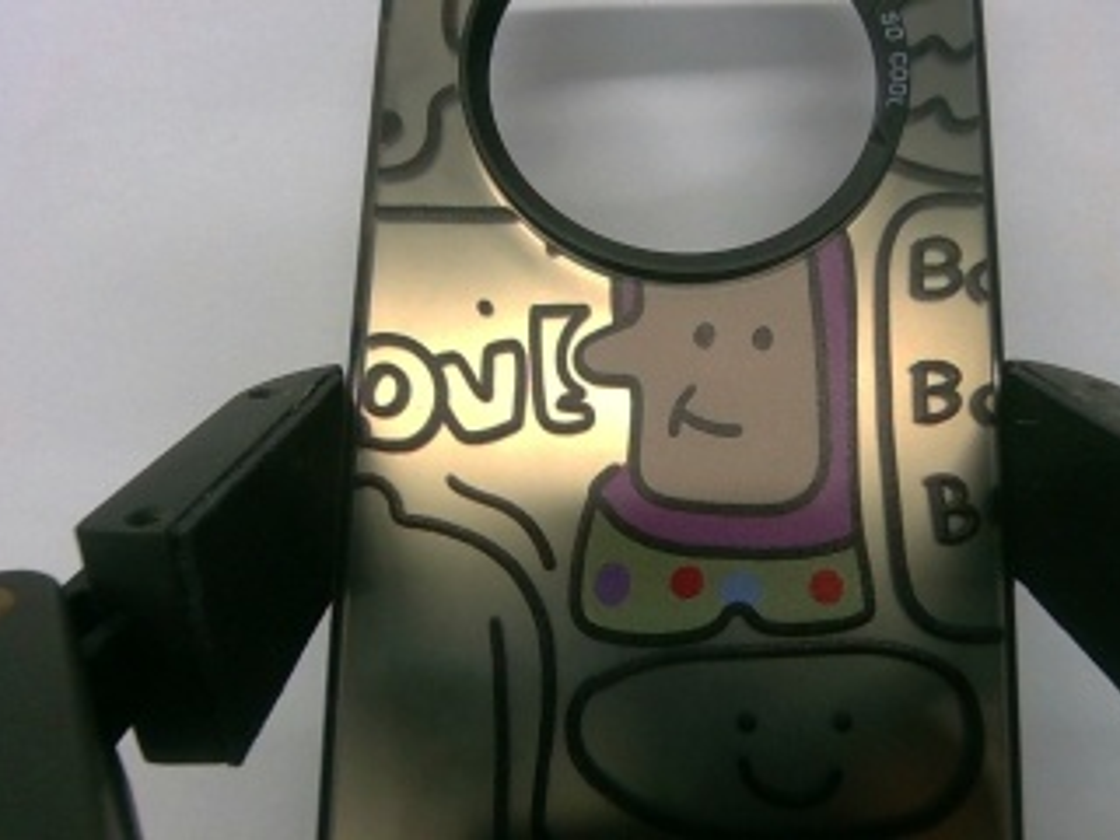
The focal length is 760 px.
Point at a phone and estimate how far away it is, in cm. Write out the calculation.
Location: (673, 621)
Opposite edges: (358, 420), (992, 420)
Span in pixels = 992 − 358 = 634 px
Real span ≈ 6.9 cm
Depth = focal length × real span ÷ span in pixels = 760 × 6.9 ÷ 634 = 8.3 cm
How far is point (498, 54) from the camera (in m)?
0.130
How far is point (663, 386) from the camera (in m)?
0.083
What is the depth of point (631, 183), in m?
0.124
